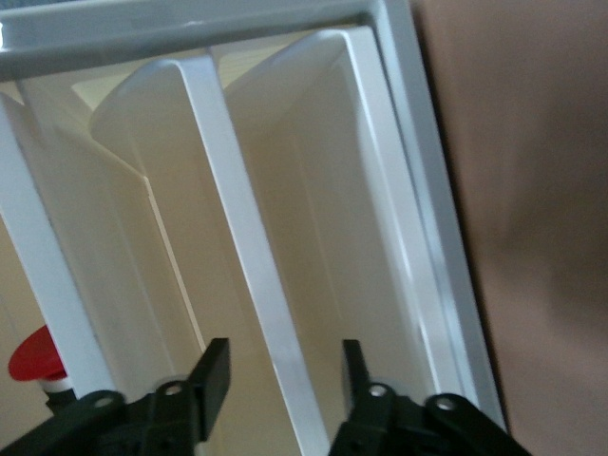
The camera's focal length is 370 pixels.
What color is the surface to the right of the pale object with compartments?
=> Brown
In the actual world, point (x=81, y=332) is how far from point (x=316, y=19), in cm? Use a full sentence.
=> The segment joining point (x=81, y=332) and point (x=316, y=19) has a length of 14.2 centimetres.
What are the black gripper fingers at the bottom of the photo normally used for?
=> Grasping and holding objects
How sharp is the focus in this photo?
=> The image is somewhat soft and slightly blurry.
